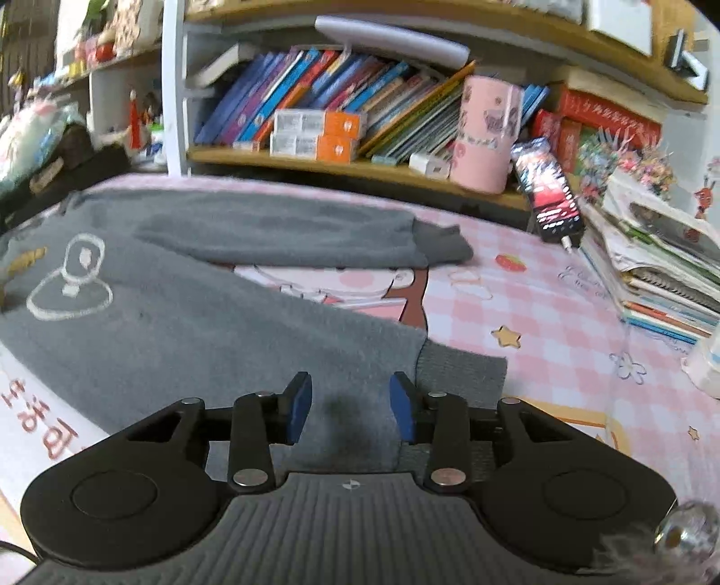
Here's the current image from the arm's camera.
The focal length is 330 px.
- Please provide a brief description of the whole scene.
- A grey long-sleeved garment lies spread across a desk with a pink-and-white checked covering, in front of a black gripper. Behind it, a shelf holds a leaning row of books, small orange-and-white boxes and a pink cylindrical container. A phone with its screen lit and a stack of papers and books are on the right.
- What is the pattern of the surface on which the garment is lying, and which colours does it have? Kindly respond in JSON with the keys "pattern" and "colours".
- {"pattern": "checked, with cartoon-style illustrations", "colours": ["pink", "white"]}
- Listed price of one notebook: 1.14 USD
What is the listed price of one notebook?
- 1.14 USD
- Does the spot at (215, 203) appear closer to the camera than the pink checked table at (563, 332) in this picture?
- No.
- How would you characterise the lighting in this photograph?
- Bright and fairly even
